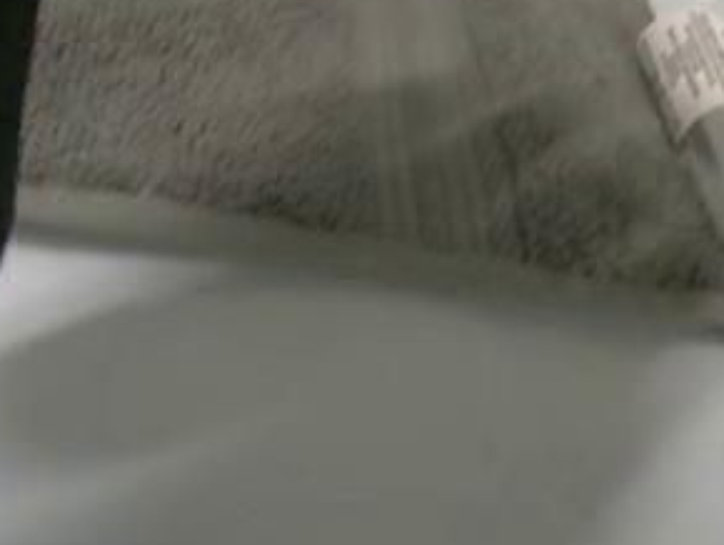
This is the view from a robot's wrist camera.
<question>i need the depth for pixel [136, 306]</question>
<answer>218 millimeters.</answer>
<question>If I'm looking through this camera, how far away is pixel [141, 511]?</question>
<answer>191 millimeters.</answer>
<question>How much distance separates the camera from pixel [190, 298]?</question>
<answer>223 millimeters.</answer>
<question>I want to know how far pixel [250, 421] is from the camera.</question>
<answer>208 millimeters.</answer>
